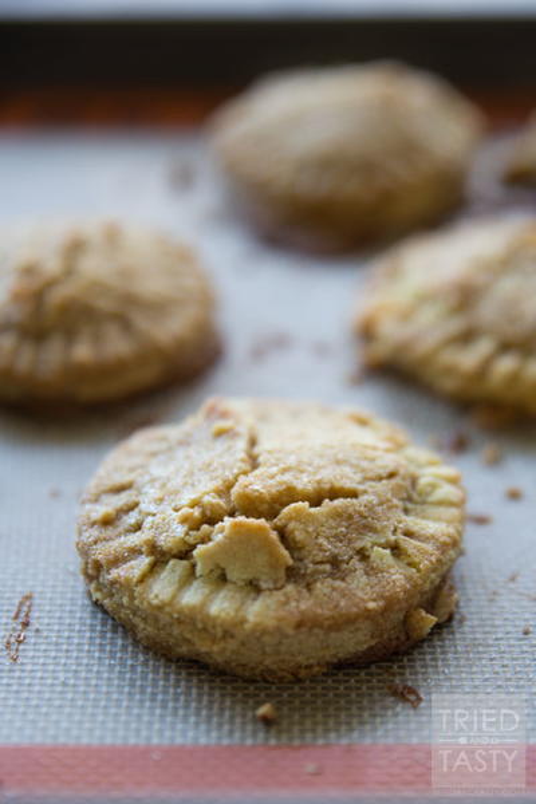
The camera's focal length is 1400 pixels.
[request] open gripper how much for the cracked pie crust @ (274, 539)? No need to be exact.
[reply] That'd be about 0.08 m.
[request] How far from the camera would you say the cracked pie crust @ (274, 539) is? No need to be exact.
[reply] I'd say 0.27 m.
